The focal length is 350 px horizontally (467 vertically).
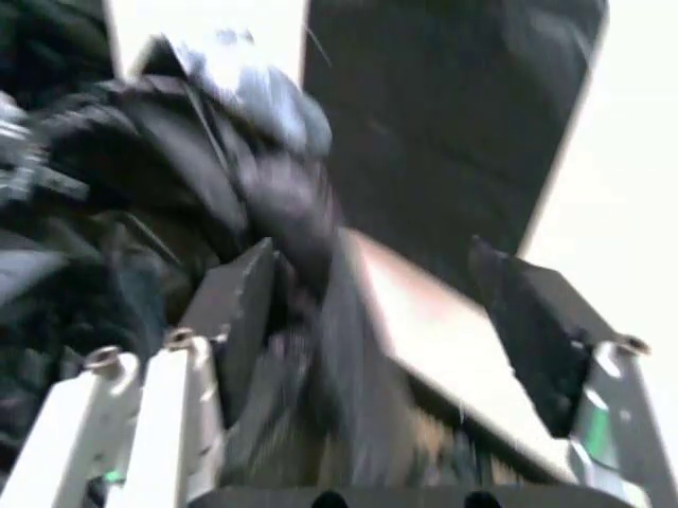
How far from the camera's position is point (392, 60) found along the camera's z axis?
0.39m

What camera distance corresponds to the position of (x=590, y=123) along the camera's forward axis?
33.0 cm

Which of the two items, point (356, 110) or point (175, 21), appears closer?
point (356, 110)

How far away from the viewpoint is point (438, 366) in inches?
20.43

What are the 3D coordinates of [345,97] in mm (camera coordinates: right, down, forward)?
(14, -148, 428)

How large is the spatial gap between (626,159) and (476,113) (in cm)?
14.3

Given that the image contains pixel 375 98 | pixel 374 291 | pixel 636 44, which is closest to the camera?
pixel 636 44

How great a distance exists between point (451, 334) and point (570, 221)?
18.7 cm

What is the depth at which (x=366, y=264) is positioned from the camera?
20.46 inches

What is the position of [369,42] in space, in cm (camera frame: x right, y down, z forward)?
(4.0, -18.4, 39.3)

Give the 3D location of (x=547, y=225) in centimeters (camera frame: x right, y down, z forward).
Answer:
(23.7, -2.5, 37.9)

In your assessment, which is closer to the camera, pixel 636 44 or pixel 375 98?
pixel 636 44

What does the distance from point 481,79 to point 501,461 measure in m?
0.42

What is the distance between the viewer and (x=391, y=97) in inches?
15.73

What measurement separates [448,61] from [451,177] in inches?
3.67

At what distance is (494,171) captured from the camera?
1.206 feet

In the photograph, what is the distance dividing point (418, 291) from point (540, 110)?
230 mm

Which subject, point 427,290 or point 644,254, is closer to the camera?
point 644,254

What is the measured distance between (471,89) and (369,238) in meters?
0.19

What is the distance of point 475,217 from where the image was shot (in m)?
0.39

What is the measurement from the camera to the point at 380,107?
1.343ft

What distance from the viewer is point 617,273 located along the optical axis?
35.7 cm

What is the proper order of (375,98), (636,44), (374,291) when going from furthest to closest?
(374,291), (375,98), (636,44)
